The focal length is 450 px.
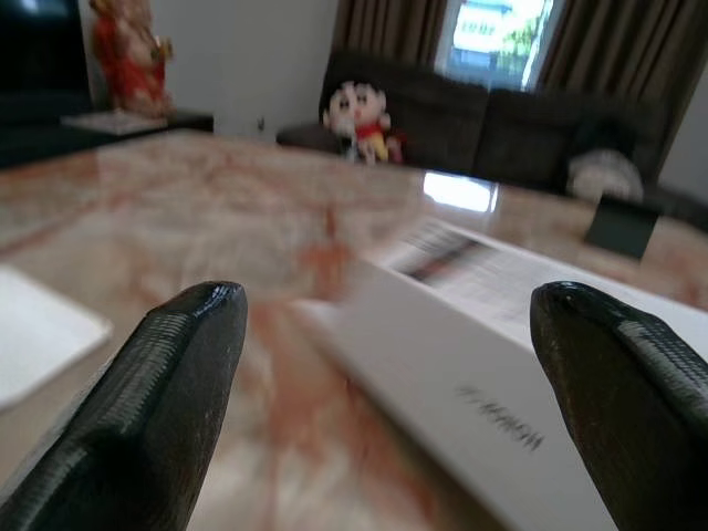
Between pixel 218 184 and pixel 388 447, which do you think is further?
pixel 218 184

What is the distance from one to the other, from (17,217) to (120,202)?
8.4cm

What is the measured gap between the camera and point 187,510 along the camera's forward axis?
0.071 metres

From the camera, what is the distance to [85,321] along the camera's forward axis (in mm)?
253

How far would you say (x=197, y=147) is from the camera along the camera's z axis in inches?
27.31

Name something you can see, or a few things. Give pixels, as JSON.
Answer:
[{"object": "box", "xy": [475, 333]}]

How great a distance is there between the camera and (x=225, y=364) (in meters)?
0.088

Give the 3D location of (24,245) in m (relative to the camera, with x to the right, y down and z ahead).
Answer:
(-0.251, -0.013, 0.339)

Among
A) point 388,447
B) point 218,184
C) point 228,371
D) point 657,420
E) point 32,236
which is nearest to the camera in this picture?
point 657,420

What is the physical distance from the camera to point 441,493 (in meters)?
0.192

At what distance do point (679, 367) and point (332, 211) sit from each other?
454mm

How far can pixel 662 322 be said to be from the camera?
0.243 ft

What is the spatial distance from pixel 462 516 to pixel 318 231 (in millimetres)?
308

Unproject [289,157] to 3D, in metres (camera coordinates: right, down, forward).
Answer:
(-0.108, -0.168, 0.718)

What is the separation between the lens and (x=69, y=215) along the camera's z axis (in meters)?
0.401

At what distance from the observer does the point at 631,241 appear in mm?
519

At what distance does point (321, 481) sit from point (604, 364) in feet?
0.493

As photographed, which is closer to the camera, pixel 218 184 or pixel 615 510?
pixel 615 510
